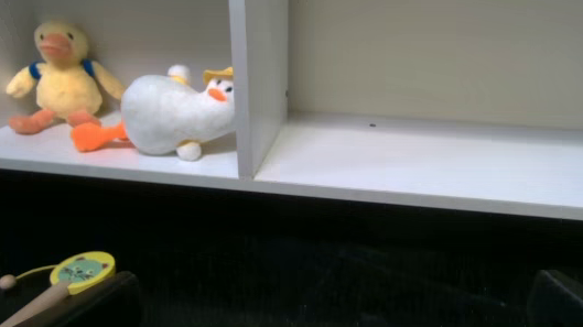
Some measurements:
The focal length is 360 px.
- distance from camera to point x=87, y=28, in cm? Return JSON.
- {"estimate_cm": 45.8}
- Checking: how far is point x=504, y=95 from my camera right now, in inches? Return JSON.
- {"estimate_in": 17.7}
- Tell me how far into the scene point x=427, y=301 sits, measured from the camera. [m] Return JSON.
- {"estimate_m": 0.307}
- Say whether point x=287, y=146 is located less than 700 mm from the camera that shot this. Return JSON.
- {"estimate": true}
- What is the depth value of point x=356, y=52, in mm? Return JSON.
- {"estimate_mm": 455}
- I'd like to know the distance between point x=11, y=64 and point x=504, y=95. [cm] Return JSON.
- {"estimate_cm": 59.6}
